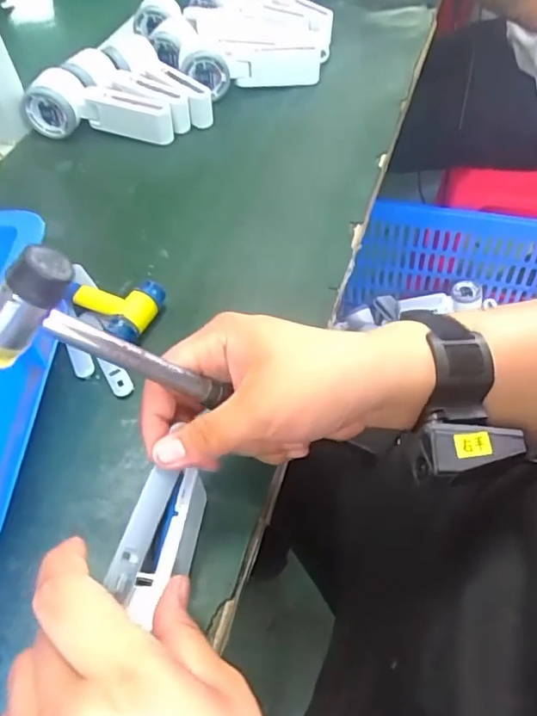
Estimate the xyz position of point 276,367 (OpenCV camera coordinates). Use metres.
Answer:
(0.004, 0.005, 0.279)

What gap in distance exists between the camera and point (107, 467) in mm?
373

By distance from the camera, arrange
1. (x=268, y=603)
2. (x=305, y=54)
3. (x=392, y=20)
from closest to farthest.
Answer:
(x=305, y=54) → (x=392, y=20) → (x=268, y=603)

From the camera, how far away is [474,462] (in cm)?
29.6

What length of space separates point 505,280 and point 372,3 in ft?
1.880

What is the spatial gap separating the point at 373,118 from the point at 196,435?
493 millimetres

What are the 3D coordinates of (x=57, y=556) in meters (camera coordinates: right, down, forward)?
(-0.087, 0.082, 0.228)

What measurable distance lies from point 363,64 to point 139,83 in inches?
10.90

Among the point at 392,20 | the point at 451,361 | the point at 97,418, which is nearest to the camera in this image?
the point at 451,361

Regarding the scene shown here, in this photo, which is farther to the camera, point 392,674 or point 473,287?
point 473,287

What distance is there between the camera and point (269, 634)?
3.414 ft

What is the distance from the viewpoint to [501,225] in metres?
1.016

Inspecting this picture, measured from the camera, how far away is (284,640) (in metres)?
1.042

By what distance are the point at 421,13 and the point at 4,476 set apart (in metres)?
0.803

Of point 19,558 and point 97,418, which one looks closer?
point 19,558

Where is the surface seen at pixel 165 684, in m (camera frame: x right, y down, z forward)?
(-0.036, 0.115, 0.195)

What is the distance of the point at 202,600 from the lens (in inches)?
12.45

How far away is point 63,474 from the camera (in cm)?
36.9

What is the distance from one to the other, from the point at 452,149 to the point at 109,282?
854mm

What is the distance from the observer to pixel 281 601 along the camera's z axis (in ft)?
3.495

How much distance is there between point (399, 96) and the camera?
0.650 m

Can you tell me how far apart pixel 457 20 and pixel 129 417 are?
43.76 inches

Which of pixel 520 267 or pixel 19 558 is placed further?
pixel 520 267
